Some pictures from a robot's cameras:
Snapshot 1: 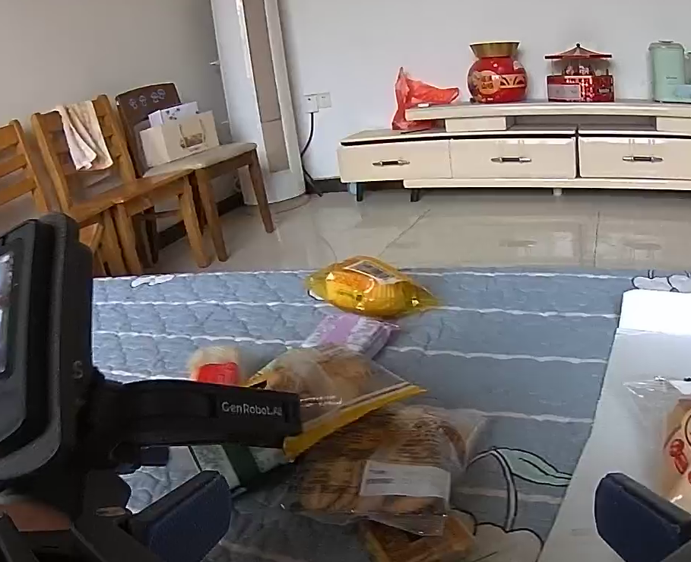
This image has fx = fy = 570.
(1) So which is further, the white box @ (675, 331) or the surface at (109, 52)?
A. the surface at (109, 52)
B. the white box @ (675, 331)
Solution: A
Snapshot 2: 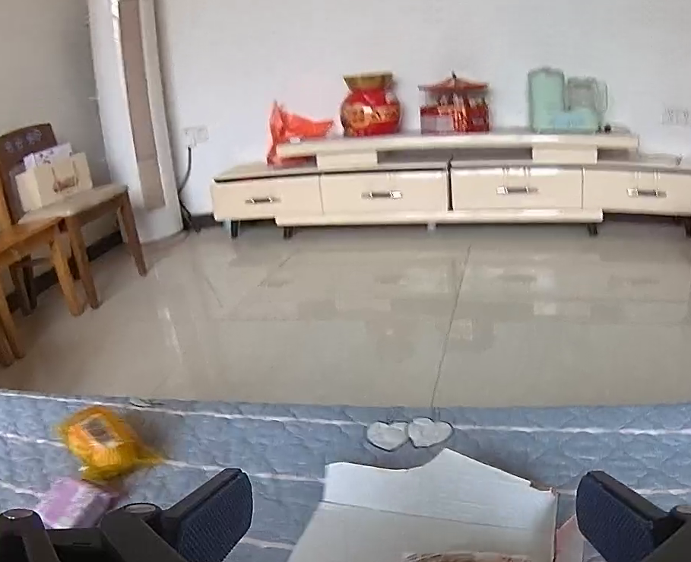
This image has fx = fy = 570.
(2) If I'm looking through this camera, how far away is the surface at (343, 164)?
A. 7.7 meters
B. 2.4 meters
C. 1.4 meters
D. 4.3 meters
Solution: B
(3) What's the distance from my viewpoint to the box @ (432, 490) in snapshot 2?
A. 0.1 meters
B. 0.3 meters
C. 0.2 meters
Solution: B
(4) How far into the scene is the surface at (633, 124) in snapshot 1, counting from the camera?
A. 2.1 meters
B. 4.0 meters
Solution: A
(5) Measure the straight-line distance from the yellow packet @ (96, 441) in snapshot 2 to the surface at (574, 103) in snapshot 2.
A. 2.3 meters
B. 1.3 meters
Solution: A
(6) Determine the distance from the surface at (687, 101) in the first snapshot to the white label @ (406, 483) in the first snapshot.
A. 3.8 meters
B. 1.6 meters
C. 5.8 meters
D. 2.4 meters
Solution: D
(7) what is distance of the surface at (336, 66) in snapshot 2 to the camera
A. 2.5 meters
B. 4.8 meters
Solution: A
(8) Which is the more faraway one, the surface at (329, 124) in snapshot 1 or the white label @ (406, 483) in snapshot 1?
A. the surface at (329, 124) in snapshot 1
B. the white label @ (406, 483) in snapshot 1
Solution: A
